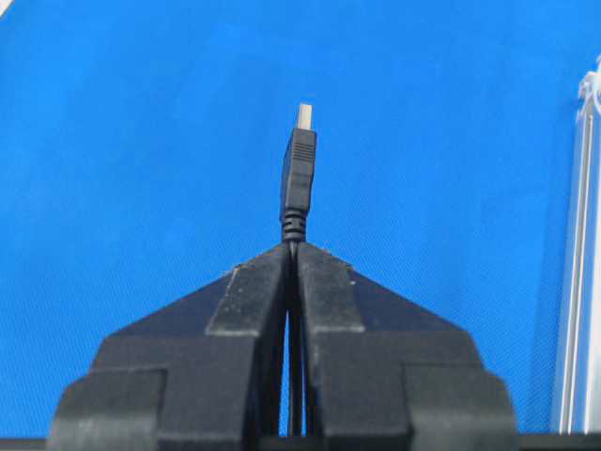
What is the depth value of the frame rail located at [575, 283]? ~262 mm
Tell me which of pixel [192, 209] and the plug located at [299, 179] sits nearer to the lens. the plug located at [299, 179]
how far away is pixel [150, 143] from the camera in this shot ~290 mm
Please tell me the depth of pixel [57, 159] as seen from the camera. ~283 mm
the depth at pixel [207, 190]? ~280 mm
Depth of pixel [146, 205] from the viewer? ~275 mm
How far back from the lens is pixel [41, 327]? ~246 mm
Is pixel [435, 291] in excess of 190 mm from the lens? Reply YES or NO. YES
